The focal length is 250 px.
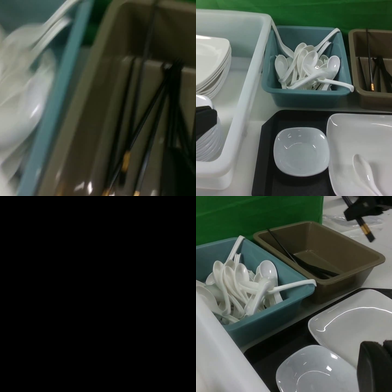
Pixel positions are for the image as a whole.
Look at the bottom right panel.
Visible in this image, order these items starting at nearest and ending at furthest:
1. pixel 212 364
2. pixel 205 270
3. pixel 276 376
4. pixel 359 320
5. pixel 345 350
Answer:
pixel 212 364, pixel 276 376, pixel 345 350, pixel 359 320, pixel 205 270

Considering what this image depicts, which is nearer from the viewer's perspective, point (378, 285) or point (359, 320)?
point (359, 320)

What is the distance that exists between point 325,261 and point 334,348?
1.208 feet

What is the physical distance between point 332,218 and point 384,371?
43.29 inches

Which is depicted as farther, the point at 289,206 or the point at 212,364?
the point at 289,206

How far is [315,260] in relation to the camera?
786 mm

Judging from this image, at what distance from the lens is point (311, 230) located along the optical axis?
32.27 inches

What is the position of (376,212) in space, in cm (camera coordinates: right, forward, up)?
(15.0, 45.6, 14.8)

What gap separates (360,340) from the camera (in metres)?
0.510

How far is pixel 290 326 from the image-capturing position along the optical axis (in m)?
0.526

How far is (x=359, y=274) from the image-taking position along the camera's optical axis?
61.1 cm

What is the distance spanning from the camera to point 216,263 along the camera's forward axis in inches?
22.00

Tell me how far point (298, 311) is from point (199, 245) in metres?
0.297

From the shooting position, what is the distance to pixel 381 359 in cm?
9.9

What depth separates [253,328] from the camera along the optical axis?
44.9 centimetres

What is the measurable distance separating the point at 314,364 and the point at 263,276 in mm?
235

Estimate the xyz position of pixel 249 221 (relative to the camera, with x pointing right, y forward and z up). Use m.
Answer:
(-0.123, 0.682, 0.201)

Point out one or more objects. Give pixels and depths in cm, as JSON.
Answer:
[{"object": "dish", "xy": [313, 370], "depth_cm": 44.0}]
